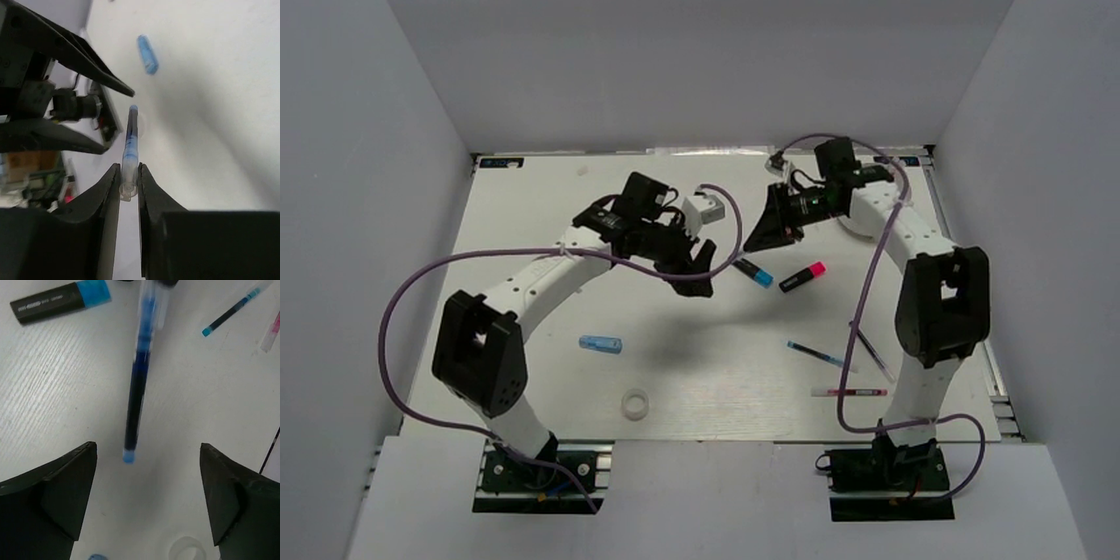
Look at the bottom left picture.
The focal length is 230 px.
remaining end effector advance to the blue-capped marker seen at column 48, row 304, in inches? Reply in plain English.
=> Moving straight along its axis, the tool tip reaches the level of the blue-capped marker seen at column 48, row 304 after 6.7 in.
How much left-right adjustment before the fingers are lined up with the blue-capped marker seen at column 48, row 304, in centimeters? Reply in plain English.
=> The horizontal offset in the image from the tool tip to the blue-capped marker seen at column 48, row 304 is 11.1 cm left.
